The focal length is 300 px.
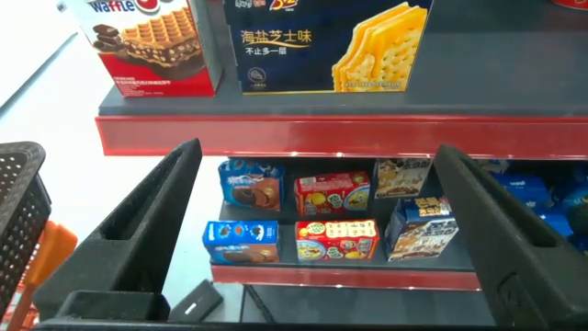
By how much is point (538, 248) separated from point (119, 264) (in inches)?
4.19

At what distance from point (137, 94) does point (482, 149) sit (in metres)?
0.323

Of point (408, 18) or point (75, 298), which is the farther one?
point (408, 18)

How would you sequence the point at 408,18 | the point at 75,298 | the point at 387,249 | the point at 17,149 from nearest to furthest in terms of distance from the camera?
the point at 75,298 < the point at 408,18 < the point at 17,149 < the point at 387,249

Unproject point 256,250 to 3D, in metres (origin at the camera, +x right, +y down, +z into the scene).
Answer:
(-0.063, 0.139, 0.515)

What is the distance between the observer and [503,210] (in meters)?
0.091

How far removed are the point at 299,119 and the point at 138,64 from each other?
0.145m

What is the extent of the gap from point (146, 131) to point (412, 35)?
0.794 feet

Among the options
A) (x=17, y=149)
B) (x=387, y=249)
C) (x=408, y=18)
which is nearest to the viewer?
(x=408, y=18)

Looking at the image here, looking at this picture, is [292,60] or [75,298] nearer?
[75,298]

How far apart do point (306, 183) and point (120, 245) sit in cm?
49.9

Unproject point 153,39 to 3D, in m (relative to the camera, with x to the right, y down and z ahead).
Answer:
(-0.112, -0.103, 0.238)

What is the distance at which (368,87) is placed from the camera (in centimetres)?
27.1

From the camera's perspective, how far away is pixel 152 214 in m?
0.086

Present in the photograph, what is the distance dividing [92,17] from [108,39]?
17 mm

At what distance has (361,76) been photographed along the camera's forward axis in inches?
10.31

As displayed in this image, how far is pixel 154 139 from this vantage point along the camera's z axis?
10.95 inches

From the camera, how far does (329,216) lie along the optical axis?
61.4 cm

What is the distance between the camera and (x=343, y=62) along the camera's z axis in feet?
0.828

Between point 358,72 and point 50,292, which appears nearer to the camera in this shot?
point 50,292

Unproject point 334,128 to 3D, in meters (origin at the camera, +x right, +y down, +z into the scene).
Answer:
(0.036, -0.036, 0.266)

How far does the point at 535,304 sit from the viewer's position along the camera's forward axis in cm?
7.3

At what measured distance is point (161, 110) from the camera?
26.9 centimetres
